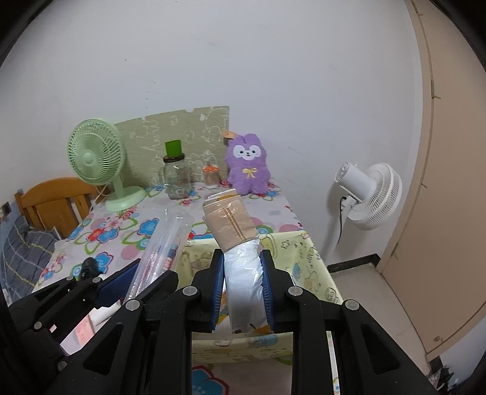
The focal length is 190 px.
Prompt: If the gripper drifted off the purple plush at (x=245, y=155) and ended up over the green desk fan at (x=95, y=145), which way did it drift, left or right?
a: right
b: left
Response: b

Prompt: Scanning the photo from the right edge inward, does the purple plush at (x=245, y=155) show up earlier than the white floor fan at (x=373, y=190)?
a: yes
b: no
Response: b

Prompt: If the true camera distance of the white floor fan at (x=373, y=190) were mistakenly recorded as the distance of the green desk fan at (x=95, y=145), would the recorded value for the green desk fan at (x=95, y=145) be too high or too low?
a: too high
b: too low
Response: a

Prompt: In a copy of this image mirrored left-to-right, is the white floor fan at (x=373, y=190) to the left or right of the green desk fan at (x=95, y=145)?
a: left
b: right
Response: a

